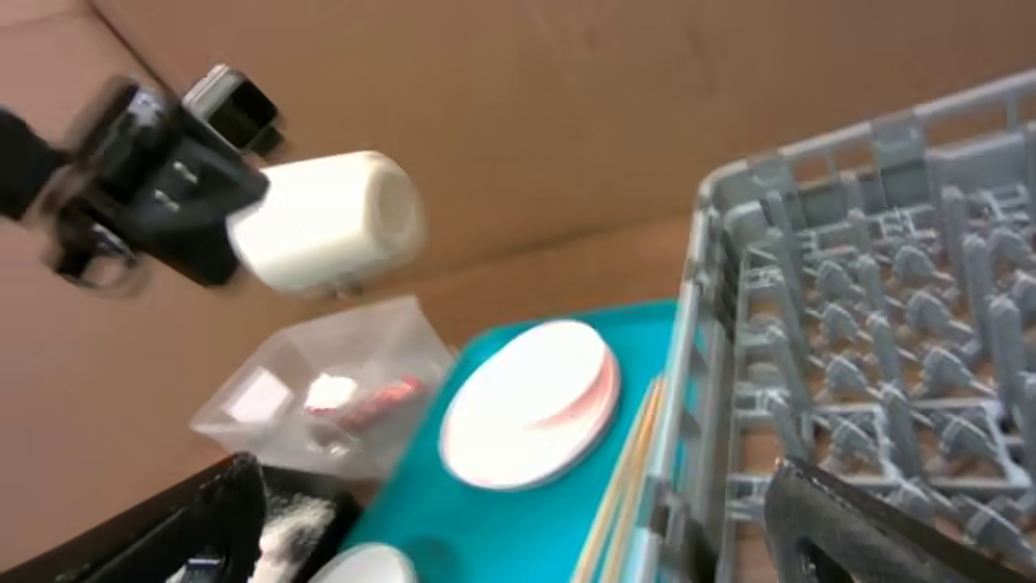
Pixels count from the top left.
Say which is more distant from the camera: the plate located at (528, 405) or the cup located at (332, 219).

I think the plate.

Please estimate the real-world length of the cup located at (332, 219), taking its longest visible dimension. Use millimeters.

Probably 110 millimeters.

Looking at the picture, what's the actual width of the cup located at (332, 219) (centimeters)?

Roughly 7.2 centimeters.

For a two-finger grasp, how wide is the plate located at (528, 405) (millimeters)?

Just about 182 millimeters.

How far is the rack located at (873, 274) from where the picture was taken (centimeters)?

40.9 centimeters, roughly.

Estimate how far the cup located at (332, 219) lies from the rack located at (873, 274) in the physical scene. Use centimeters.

40.1 centimeters or so.

